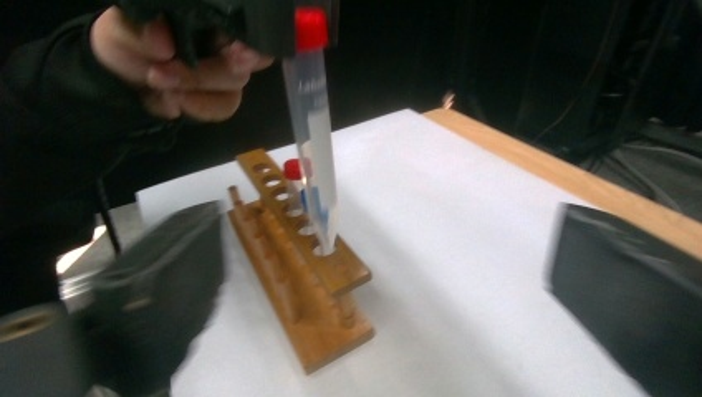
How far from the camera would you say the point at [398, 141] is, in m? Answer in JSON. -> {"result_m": 0.613}
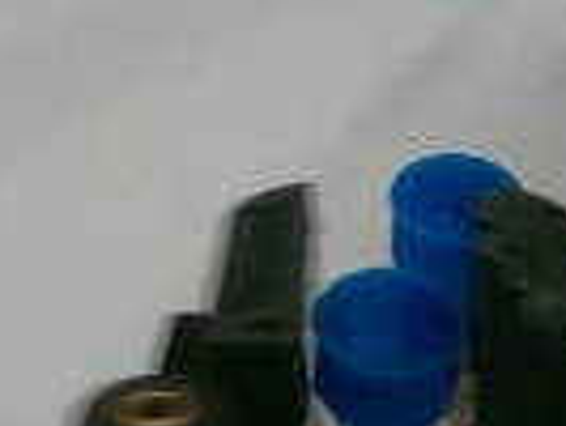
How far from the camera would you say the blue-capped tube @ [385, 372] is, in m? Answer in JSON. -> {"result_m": 0.083}
